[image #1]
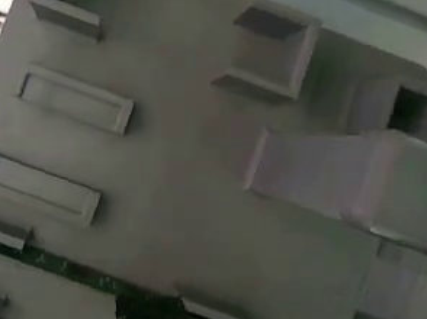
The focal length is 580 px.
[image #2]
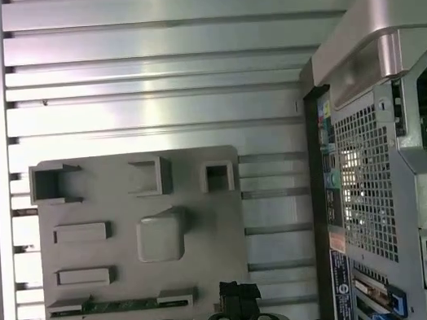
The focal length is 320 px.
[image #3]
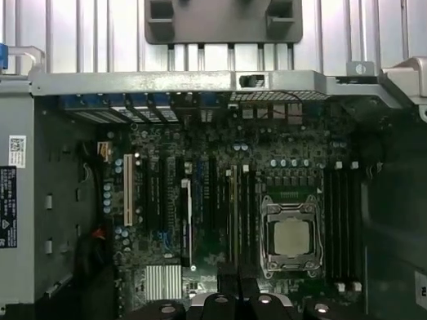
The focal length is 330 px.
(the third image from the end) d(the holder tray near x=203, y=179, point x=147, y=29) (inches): 3
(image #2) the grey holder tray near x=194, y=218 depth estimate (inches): 14
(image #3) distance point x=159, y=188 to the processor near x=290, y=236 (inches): 7
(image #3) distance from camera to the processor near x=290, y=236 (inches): 16
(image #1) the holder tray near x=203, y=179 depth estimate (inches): 12
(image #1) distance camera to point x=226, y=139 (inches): 12
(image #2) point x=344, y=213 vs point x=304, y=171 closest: point x=344, y=213
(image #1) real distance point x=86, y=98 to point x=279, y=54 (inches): 4
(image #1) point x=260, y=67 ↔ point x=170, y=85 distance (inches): 2
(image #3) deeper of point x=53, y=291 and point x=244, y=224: point x=244, y=224
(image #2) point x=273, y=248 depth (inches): 14
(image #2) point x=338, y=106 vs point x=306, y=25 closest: point x=338, y=106
